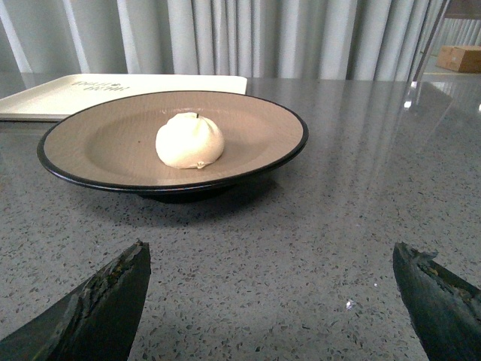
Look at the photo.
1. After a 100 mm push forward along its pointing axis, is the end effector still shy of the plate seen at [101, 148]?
Yes.
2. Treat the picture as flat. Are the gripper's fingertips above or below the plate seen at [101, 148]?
Below.
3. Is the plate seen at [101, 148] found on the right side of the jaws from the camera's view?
No.
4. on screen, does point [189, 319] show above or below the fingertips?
Below.
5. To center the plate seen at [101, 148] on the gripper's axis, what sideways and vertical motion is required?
Left by 135 mm, down by 37 mm.
